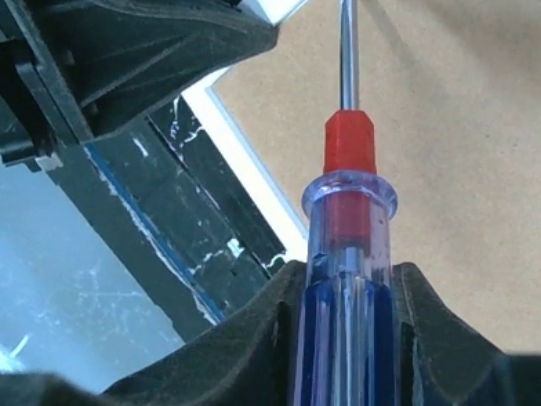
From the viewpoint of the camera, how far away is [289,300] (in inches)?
4.51

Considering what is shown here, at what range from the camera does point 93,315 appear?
0.516 metres

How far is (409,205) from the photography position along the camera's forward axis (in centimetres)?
24.0

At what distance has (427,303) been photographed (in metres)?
0.107

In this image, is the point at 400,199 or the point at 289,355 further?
the point at 400,199

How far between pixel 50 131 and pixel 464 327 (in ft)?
0.536

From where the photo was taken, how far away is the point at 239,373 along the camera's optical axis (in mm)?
79

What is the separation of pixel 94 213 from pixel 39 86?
0.806 ft

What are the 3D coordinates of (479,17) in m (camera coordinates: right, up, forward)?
(0.067, 0.060, 0.185)

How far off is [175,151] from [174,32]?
0.129 meters

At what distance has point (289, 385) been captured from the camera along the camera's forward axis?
4.31 inches

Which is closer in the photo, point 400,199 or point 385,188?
point 385,188

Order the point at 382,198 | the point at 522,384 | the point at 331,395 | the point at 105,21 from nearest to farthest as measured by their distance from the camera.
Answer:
the point at 522,384 < the point at 331,395 < the point at 382,198 < the point at 105,21

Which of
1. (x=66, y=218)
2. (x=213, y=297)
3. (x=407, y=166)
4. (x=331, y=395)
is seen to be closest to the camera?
(x=331, y=395)

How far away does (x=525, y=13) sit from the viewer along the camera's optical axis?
174mm

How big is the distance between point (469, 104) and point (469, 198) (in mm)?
38

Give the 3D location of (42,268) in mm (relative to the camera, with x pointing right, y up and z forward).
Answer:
(-184, -54, 536)

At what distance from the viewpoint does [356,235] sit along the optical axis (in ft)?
0.432

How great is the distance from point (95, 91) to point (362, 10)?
0.095 meters

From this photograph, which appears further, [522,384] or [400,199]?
[400,199]

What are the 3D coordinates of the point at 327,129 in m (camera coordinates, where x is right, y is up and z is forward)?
(0.015, 0.019, 0.155)

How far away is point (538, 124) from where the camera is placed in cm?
18.8

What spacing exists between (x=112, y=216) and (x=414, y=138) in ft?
0.818
